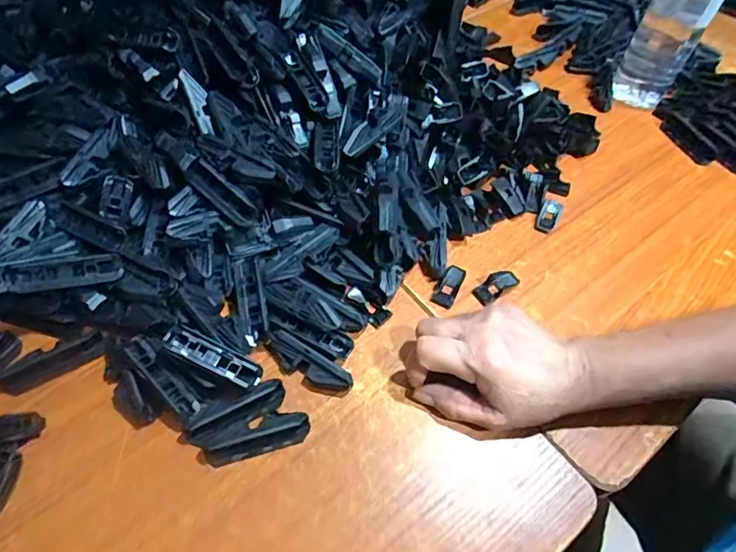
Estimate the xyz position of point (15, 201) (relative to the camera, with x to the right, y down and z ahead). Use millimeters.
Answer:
(-297, -63, 415)

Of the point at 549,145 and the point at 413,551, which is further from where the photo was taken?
the point at 549,145

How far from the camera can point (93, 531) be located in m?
0.32

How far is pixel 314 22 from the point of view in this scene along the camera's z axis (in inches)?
19.14

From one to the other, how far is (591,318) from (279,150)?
0.30m

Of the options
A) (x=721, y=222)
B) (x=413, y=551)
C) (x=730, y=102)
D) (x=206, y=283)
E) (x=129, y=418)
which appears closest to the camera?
(x=413, y=551)

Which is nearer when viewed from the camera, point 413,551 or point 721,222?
point 413,551

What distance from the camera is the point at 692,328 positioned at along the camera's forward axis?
1.144ft

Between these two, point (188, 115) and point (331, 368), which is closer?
point (331, 368)

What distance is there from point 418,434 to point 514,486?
7.4 centimetres

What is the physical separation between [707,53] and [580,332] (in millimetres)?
500

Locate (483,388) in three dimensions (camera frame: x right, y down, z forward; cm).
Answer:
(7.8, 7.6, 33.5)

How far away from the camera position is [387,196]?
0.41m

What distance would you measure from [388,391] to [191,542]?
166 mm

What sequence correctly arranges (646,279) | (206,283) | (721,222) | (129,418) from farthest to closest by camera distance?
(721,222), (646,279), (206,283), (129,418)

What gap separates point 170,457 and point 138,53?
0.34m

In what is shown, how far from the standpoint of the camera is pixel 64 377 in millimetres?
374

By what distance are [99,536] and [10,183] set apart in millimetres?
292

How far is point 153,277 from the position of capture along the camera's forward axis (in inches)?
14.73

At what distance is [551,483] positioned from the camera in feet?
1.13

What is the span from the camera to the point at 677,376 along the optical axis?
33.3 centimetres

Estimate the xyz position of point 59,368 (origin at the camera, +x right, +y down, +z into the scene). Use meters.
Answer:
(-0.236, 0.071, 0.377)

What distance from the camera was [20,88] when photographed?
435mm
